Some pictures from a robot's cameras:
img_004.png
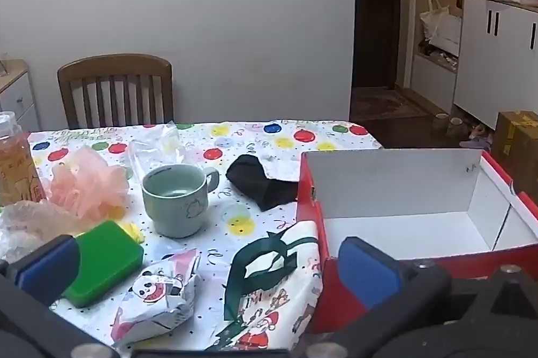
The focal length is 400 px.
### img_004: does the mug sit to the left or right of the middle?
Left.

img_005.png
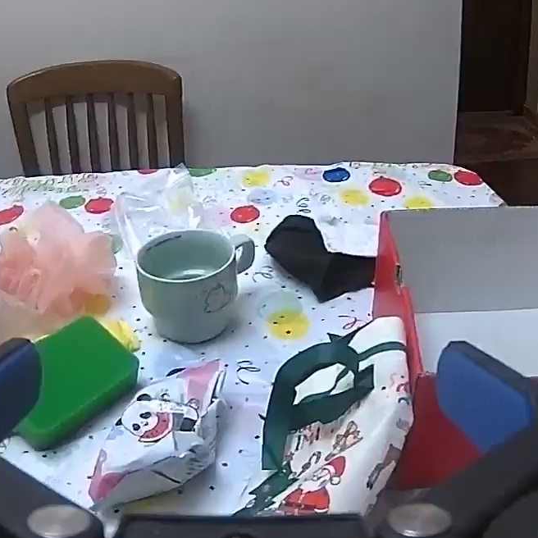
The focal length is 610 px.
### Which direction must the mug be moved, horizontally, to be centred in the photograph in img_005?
Right.

